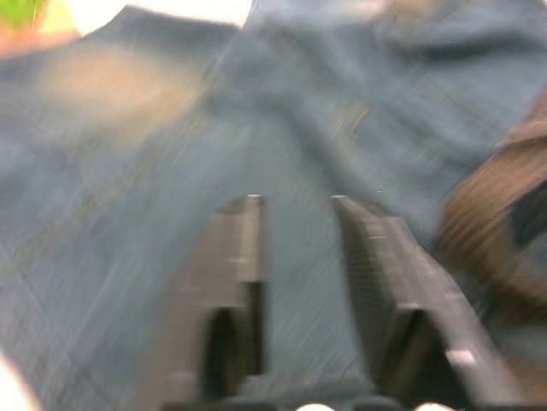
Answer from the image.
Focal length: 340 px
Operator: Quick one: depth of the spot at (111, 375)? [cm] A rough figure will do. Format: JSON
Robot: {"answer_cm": 13}
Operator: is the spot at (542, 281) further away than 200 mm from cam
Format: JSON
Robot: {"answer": false}
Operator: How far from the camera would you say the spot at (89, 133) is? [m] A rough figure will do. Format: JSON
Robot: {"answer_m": 0.23}
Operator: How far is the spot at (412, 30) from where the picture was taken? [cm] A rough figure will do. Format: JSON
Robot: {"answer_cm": 29}
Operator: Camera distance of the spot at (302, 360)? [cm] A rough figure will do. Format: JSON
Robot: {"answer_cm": 14}
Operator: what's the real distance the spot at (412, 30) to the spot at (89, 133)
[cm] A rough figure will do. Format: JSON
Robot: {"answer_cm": 27}
